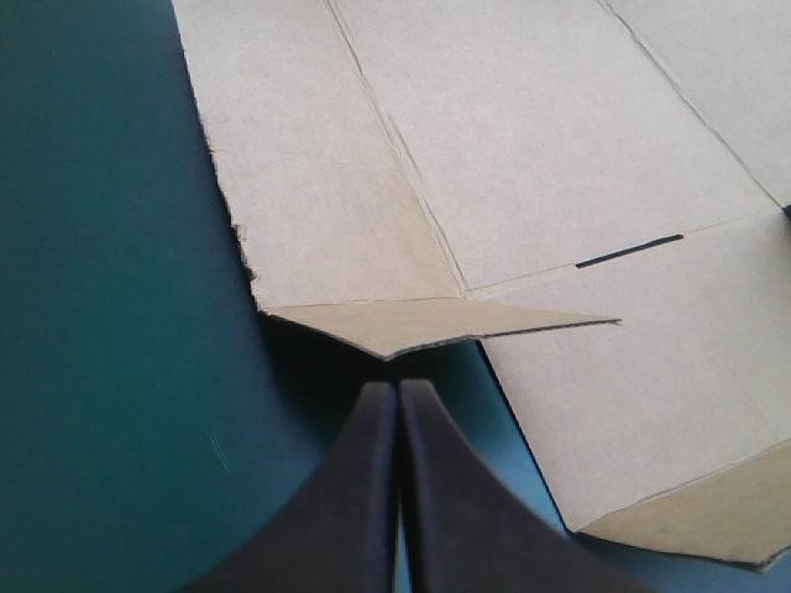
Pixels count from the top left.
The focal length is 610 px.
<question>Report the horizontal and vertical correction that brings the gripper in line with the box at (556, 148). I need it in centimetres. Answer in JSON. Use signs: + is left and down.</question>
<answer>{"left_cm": -9.2, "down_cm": -1.3}</answer>
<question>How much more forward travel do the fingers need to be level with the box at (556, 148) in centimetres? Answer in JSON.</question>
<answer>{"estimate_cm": 23.7}</answer>
